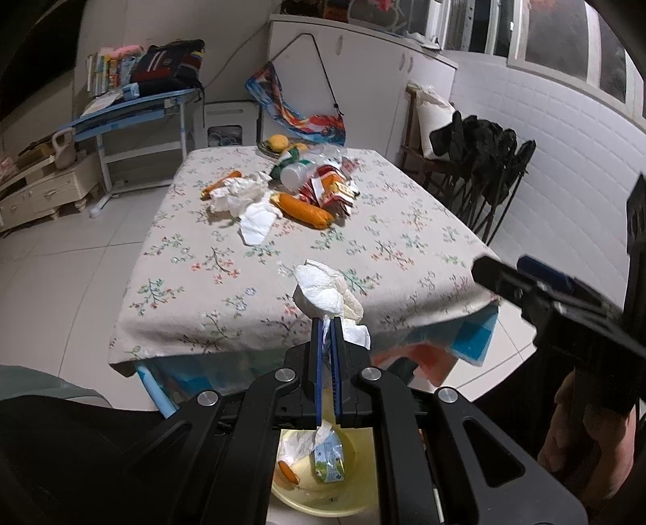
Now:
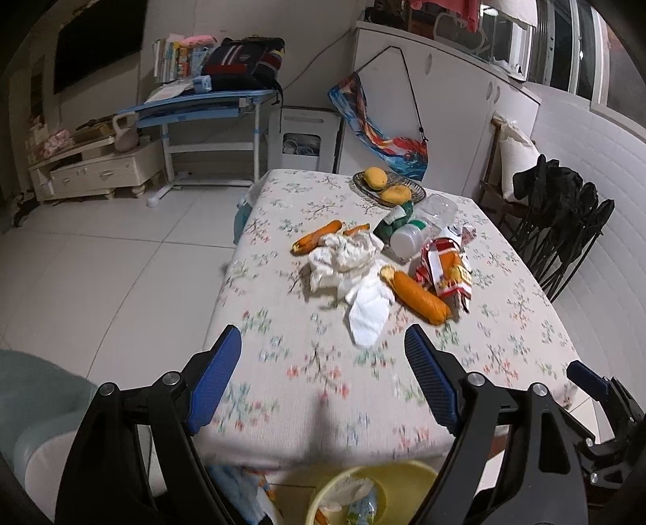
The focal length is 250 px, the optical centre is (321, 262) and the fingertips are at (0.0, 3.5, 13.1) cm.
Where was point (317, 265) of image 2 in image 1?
[215, 195]
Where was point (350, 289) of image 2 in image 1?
[240, 208]
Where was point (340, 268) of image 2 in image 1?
[232, 194]
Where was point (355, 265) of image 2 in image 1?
[245, 191]
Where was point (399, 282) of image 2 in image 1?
[284, 200]
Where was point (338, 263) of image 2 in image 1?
[231, 192]
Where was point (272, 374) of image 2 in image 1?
[180, 270]
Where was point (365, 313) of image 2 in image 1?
[253, 222]
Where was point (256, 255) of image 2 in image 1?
[174, 204]
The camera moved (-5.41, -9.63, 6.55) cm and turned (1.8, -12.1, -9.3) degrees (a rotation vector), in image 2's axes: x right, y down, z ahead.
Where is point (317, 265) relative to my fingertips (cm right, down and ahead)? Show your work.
In image 1: (215, 195)
Lens distortion: too large to triangulate
Estimated depth ≈ 25.4 cm
Right of the camera = (x − centre x) × depth ÷ focal length = (317 − 321) × 25.4 ÷ 250 = -0.4 cm
Down from the camera = (y − centre y) × depth ÷ focal length = (265 − 262) × 25.4 ÷ 250 = 0.3 cm
From the fingertips = (right, down, depth) − fingertips = (-0.4, 0.3, 25.4) − (0.0, 3.5, 13.1) = (-0.4, -3.2, 12.3) cm
Between the fingers? no
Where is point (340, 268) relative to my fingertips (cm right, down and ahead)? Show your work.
In image 1: (232, 194)
Lens distortion: too large to triangulate
Estimated depth ≈ 25.4 cm
Right of the camera = (x − centre x) × depth ÷ focal length = (340 − 321) × 25.4 ÷ 250 = 1.9 cm
Down from the camera = (y − centre y) × depth ÷ focal length = (268 − 262) × 25.4 ÷ 250 = 0.6 cm
From the fingertips = (right, down, depth) − fingertips = (1.9, 0.6, 25.4) − (0.0, 3.5, 13.1) = (1.9, -2.9, 12.3) cm
Between the fingers? no
